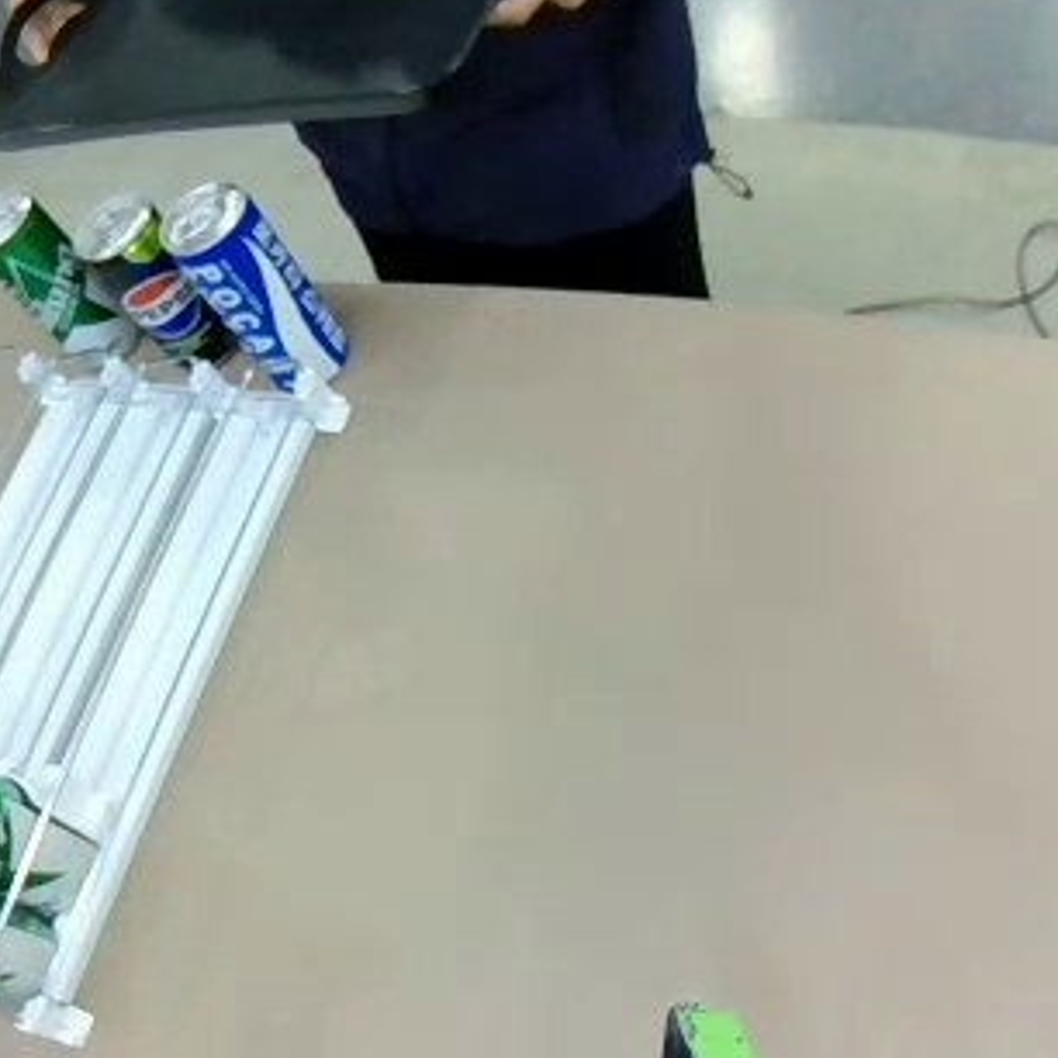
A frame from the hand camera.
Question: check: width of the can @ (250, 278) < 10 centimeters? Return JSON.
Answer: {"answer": true}

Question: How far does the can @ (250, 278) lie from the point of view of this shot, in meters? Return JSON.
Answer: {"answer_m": 0.643}

